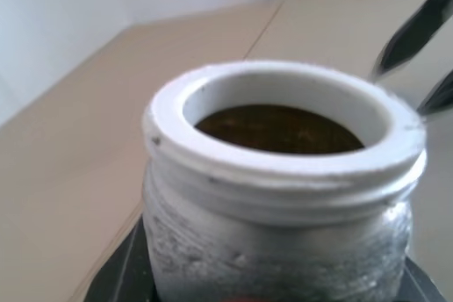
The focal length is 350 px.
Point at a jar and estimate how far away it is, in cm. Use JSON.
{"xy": [304, 235], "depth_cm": 5.1}
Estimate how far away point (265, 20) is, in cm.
60.8
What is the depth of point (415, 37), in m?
0.255
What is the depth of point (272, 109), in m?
0.067
